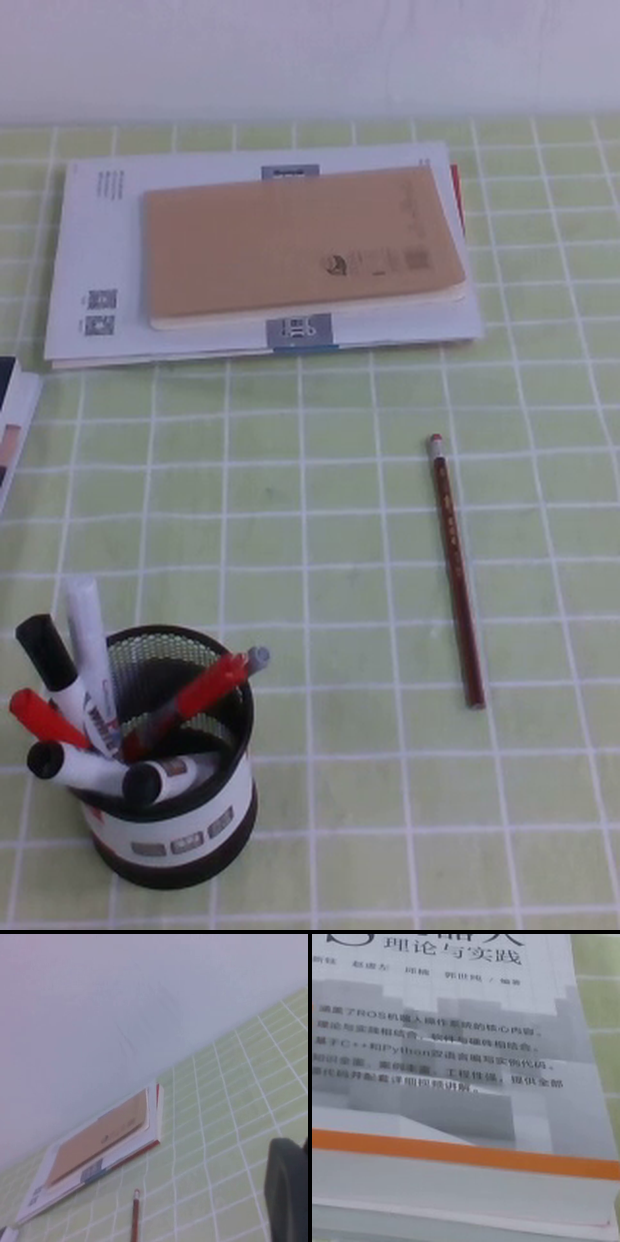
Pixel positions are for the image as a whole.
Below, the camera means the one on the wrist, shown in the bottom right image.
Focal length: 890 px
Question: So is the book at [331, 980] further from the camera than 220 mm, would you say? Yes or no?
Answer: yes

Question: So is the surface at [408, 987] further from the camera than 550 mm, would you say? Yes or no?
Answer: no

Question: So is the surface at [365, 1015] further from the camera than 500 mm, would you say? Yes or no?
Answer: no

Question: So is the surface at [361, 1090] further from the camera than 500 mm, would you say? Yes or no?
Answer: no

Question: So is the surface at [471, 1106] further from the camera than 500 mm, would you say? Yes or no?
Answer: no

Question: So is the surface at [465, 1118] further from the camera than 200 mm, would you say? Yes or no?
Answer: yes

